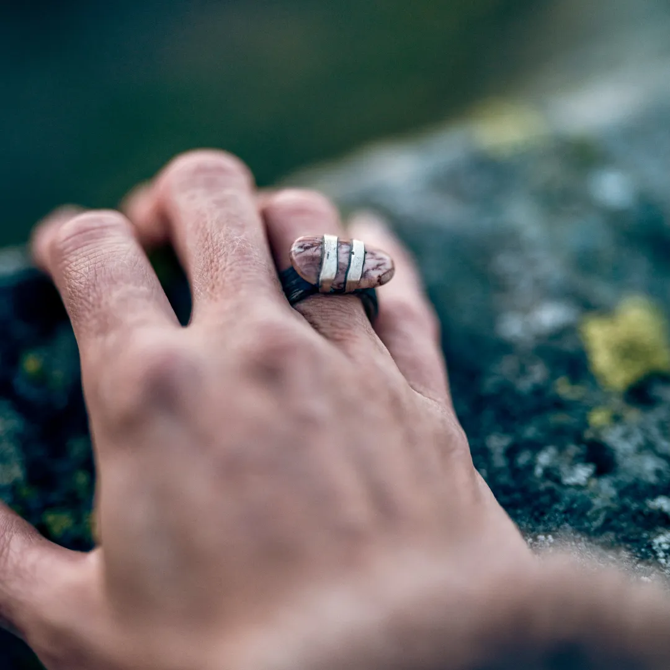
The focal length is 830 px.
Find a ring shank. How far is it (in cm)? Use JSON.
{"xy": [309, 290], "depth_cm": 18.1}
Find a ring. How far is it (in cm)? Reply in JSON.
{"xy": [335, 270], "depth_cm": 17.9}
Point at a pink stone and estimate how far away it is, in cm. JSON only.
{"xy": [312, 255], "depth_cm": 17.7}
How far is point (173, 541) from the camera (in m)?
0.152
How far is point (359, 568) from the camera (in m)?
0.149
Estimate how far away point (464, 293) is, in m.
0.246
